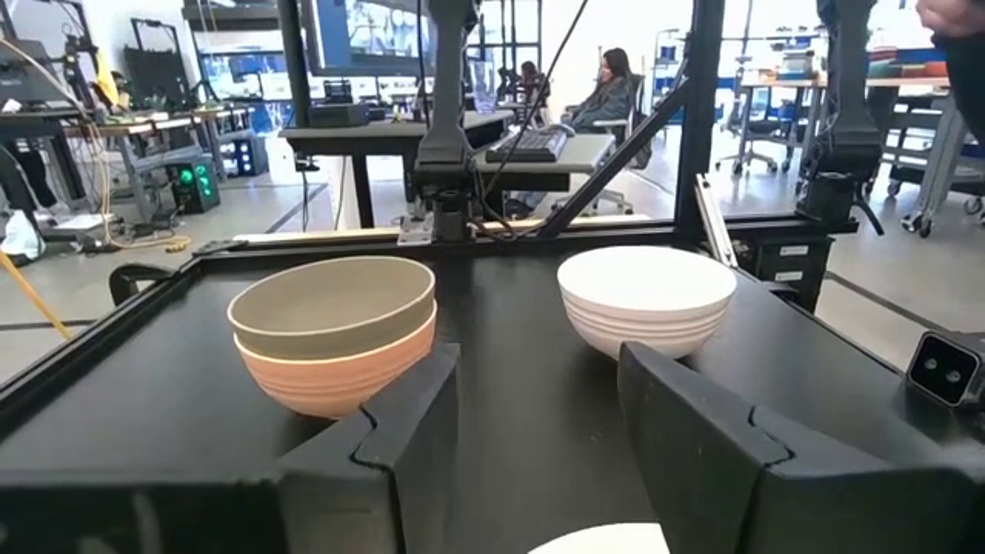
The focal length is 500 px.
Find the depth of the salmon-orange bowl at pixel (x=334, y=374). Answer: Approx. 32.8 cm.
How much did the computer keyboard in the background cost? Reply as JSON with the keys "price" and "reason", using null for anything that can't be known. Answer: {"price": null, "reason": "The photo doesn't show what the keyboard cost."}
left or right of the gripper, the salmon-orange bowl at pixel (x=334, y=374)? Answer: Left.
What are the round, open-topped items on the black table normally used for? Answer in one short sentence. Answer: They are bowls, normally used for holding or serving food.
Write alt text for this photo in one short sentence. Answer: Stacked bowls sit on a black table in front of a robot's dark gripper, with a busy workshop behind.
